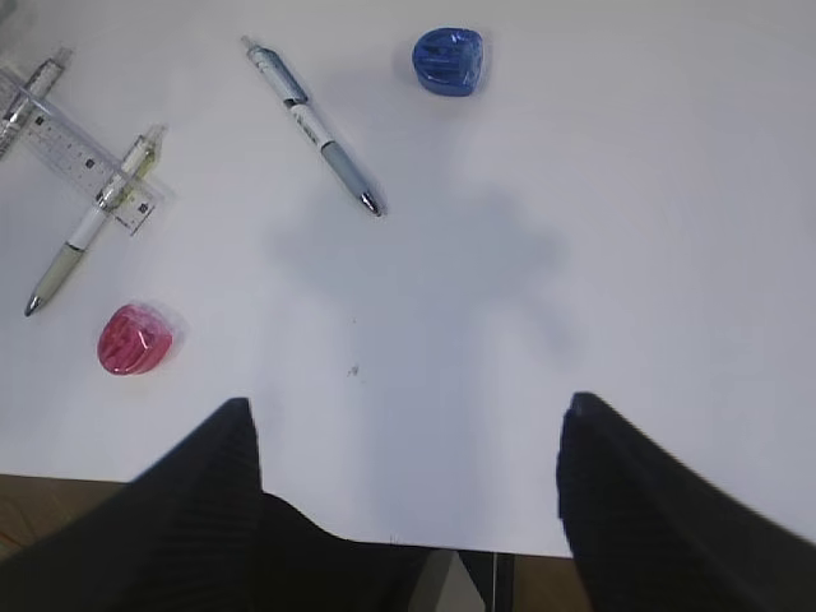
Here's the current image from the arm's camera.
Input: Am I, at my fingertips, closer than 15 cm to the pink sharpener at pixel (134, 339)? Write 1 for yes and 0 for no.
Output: 0
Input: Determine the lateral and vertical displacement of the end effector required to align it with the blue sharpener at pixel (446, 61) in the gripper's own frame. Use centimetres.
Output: 3 cm to the right and 4 cm up
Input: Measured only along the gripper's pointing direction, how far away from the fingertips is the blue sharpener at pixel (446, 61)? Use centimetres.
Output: about 29 cm
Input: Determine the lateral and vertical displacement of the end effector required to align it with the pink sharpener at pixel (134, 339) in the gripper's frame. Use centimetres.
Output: 16 cm to the left and 12 cm down
